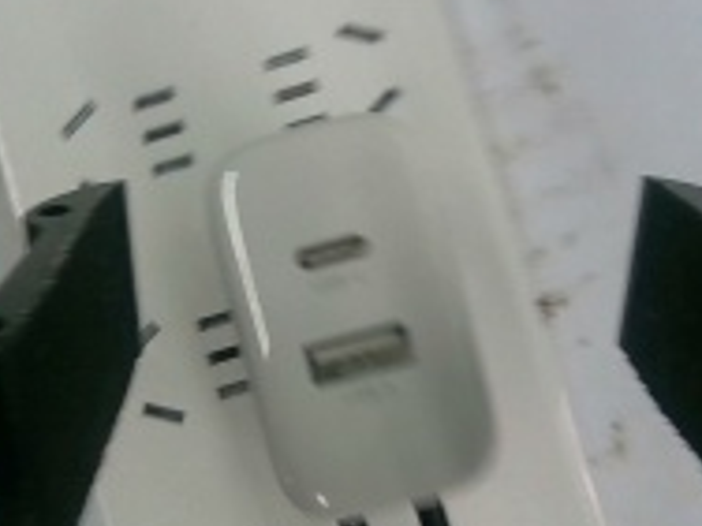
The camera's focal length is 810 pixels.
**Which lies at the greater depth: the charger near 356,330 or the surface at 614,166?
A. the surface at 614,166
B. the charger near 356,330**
A

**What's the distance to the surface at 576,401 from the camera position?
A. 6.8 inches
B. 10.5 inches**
A

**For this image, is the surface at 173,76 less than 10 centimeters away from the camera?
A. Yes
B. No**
B

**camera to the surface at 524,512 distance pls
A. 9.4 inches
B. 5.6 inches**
B

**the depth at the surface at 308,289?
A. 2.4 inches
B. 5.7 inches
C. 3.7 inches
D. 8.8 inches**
B

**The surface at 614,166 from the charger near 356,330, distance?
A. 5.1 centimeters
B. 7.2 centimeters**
B

